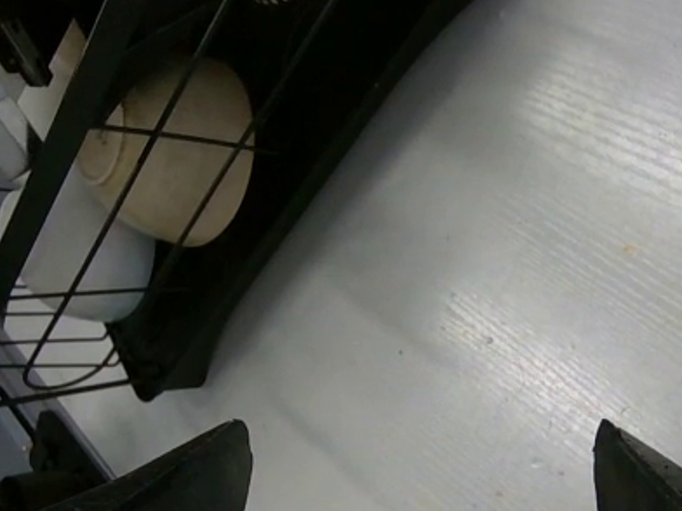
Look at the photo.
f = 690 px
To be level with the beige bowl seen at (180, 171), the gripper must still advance 23 cm.
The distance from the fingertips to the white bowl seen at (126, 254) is 38 cm.
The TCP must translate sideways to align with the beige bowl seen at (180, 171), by 14 cm left.
